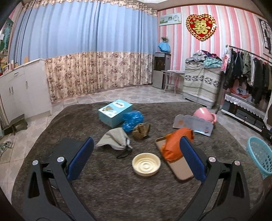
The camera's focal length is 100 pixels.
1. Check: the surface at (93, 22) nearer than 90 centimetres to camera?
No.
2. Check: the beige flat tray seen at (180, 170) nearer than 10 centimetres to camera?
No.
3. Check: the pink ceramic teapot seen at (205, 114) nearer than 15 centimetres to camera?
No.
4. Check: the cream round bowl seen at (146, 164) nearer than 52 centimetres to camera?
Yes.
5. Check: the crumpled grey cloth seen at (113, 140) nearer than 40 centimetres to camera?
Yes.
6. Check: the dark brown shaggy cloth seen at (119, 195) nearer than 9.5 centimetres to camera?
No.
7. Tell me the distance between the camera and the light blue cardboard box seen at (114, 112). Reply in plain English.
The camera's distance to the light blue cardboard box seen at (114, 112) comes out to 34.6 centimetres.
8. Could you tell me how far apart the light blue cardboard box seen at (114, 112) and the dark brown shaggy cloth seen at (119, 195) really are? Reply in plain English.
A straight line from the light blue cardboard box seen at (114, 112) to the dark brown shaggy cloth seen at (119, 195) would be 25.4 centimetres long.
